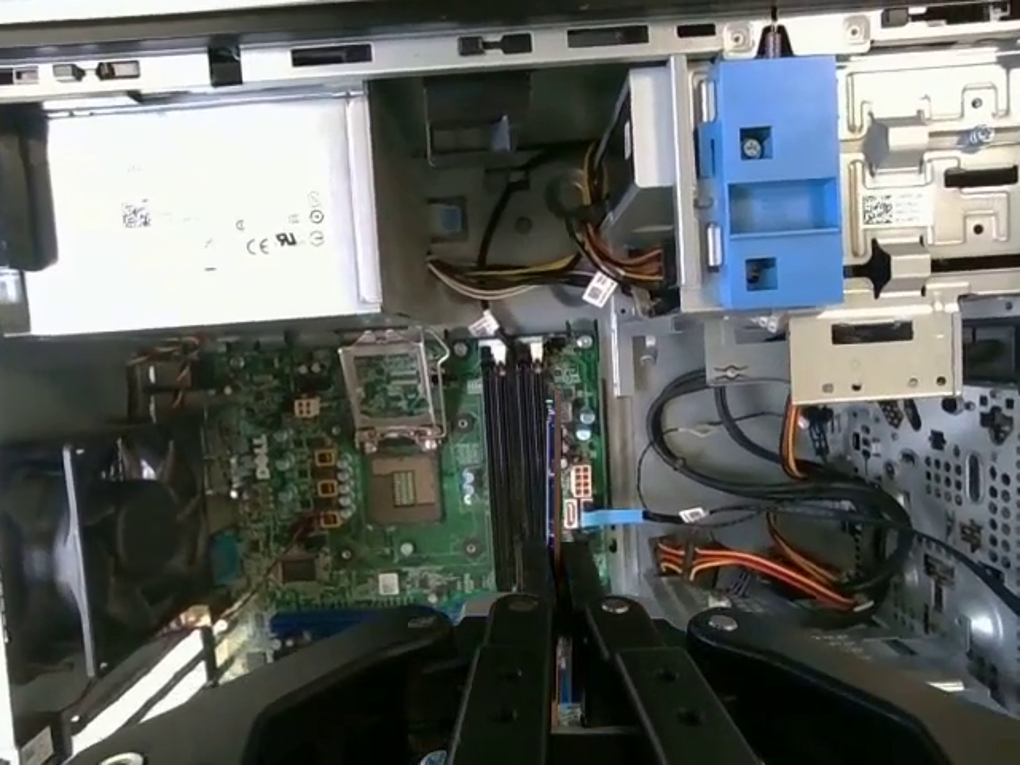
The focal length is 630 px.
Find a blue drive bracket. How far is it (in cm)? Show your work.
Pixel: (770, 139)
Opposite edges: (765, 59), (774, 308)
Size in the image = √((774 - 765)² + (308 - 59)²) = 249 px
Real size ≈ 8.1 cm
Depth = focal length · real size / size in the image = 630 · 8.1 / 249 = 20.5 cm
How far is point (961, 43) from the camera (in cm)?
21.4
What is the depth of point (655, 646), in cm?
10.2
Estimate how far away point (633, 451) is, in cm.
38.3
